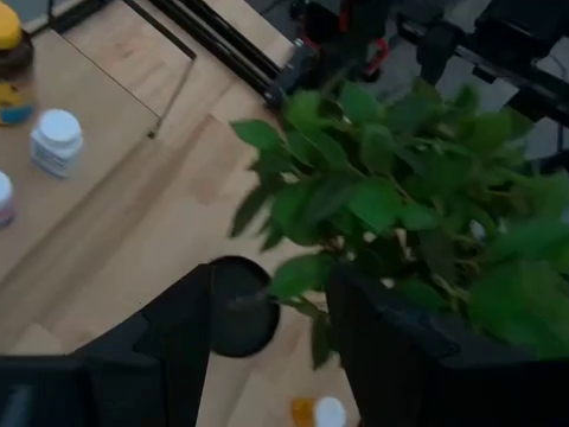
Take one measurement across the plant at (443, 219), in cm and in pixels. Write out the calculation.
Actual size ≈ 19.4 cm
Edge pixels: (232, 227), (559, 215)
Size in the image = √((559 − 232)² + (227 − 215)²) = 327 px
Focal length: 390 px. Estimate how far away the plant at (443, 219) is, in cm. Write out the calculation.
Depth = focal length × actual size / size in the image = 390 × 19.4 / 327 = 23.1 cm
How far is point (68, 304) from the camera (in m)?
0.466
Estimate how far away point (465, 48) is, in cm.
33.0
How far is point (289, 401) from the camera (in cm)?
55.1
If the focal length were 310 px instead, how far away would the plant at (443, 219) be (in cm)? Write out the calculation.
Depth = focal length × actual size / size in the image = 310 × 19.4 / 327 = 18.4 cm
